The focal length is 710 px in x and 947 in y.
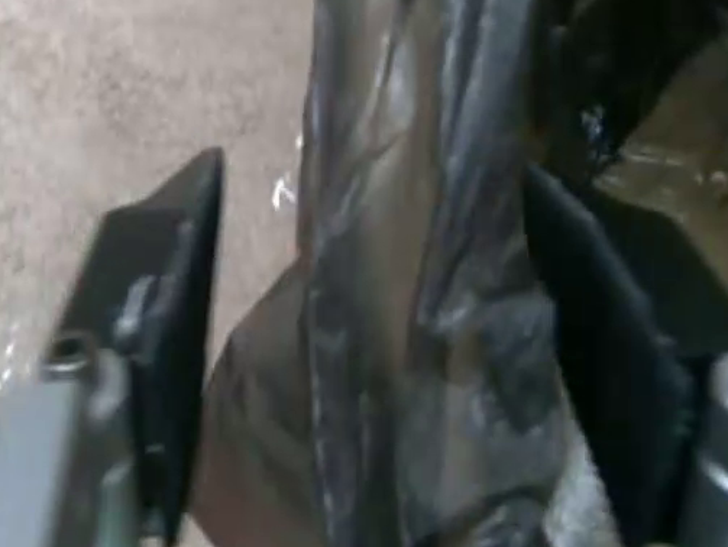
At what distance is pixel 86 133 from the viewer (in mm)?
300

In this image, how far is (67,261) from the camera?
28.6 cm

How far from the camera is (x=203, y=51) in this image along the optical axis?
12.81 inches

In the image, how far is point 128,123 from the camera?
12.09 inches

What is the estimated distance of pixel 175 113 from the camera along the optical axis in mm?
314

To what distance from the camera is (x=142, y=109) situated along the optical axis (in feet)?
1.019

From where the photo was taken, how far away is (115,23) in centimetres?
31.6
